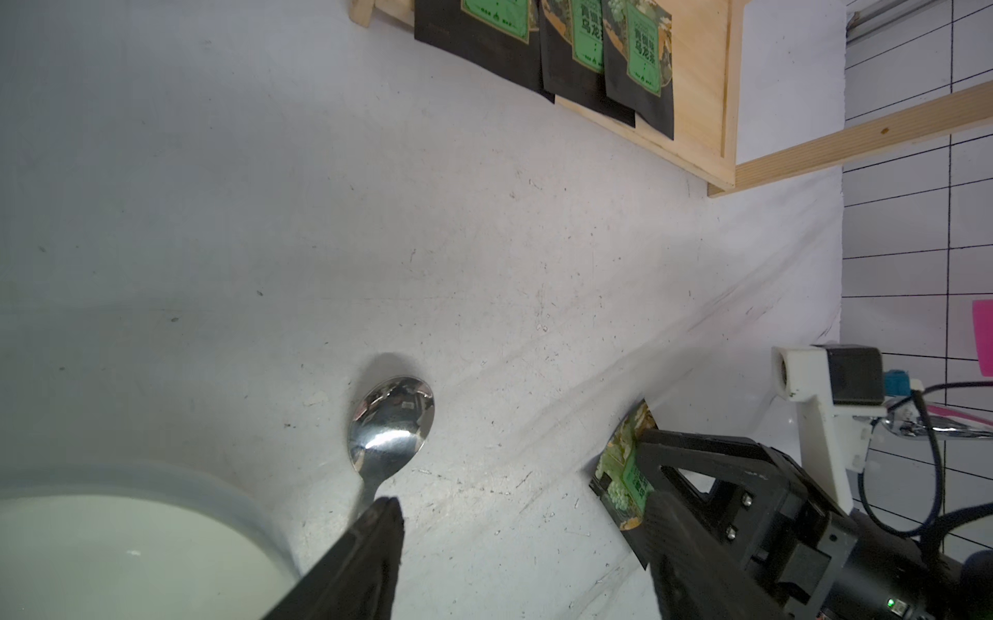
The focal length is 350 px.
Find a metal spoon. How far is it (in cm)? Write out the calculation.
Location: (394, 414)
Opposite edges: (353, 417), (406, 463)
Apparent span = sqrt((406 - 353)^2 + (463 - 417)^2) = 70 px
Physical span: about 3.2 cm
Depth = focal length * physical span / apparent span = 350 * 3.2 / 70 = 16.0 cm
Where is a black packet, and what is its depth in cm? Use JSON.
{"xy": [636, 20], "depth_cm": 22.7}
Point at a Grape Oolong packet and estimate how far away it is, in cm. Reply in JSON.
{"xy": [487, 31], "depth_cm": 16.7}
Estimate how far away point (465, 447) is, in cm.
19.2
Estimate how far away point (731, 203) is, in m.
0.35
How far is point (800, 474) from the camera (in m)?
0.20
